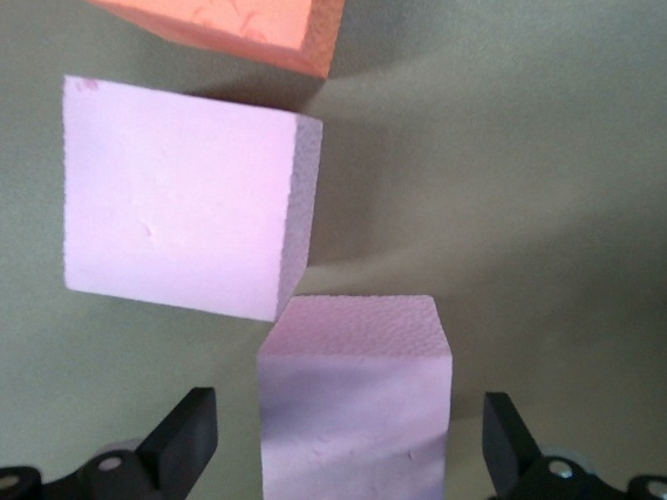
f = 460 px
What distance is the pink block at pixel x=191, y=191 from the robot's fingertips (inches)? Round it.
approximately 4 inches
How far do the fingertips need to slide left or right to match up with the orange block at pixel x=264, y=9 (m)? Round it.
0.02 meters left
